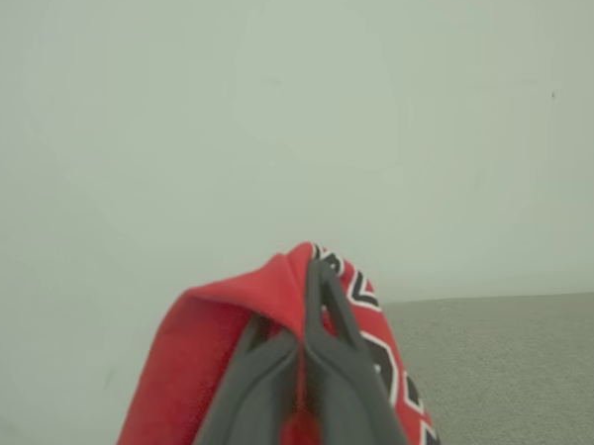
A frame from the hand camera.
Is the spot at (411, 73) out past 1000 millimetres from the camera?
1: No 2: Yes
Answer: 1
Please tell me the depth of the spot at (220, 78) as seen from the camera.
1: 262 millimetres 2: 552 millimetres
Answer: 2
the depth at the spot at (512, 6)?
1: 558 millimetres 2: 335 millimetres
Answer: 1
